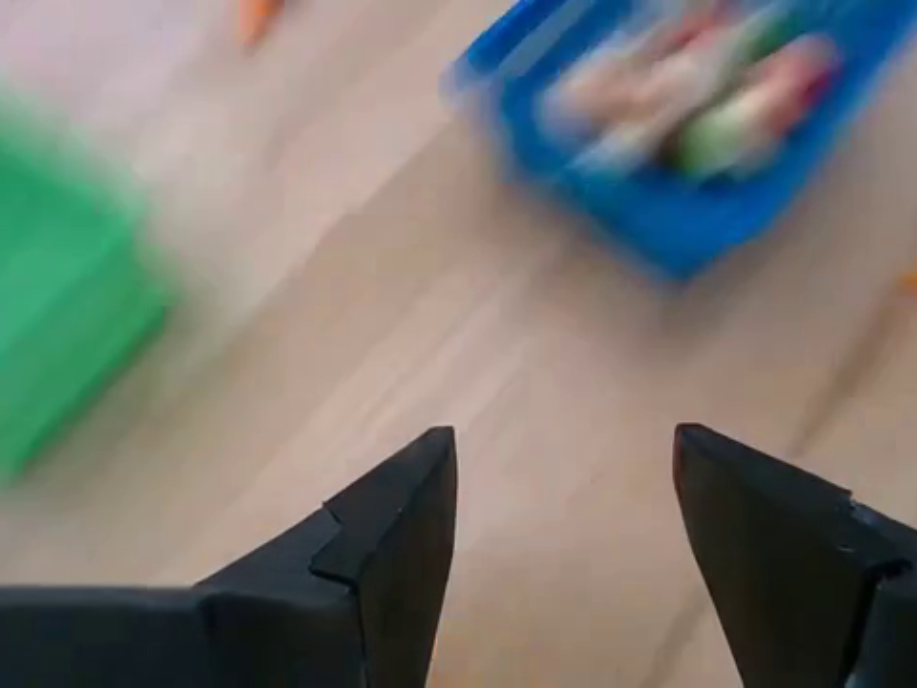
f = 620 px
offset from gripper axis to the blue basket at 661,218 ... 3.7cm right, 2.9cm up
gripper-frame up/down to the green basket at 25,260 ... 0.5cm up
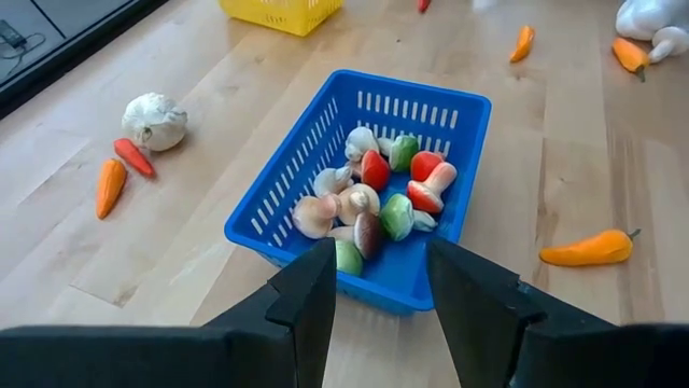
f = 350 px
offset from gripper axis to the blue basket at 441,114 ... 5.6cm right, 2.6cm up
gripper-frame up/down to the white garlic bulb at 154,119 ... 2.0cm up
